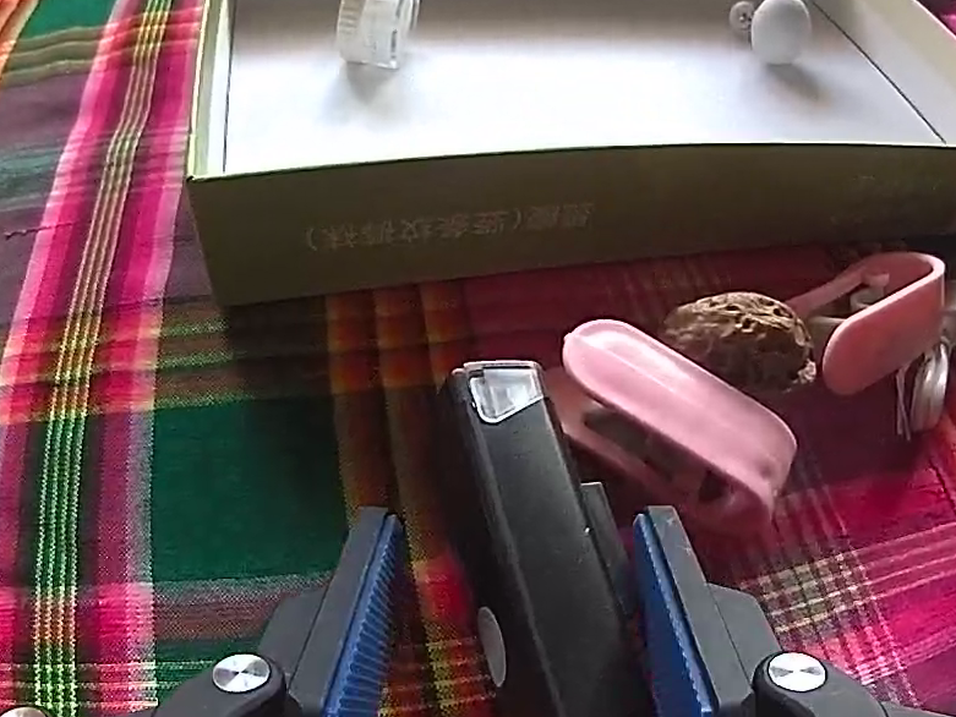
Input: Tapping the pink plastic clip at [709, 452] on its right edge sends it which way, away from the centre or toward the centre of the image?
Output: Toward the centre
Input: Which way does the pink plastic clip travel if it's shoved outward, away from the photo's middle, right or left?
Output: Right
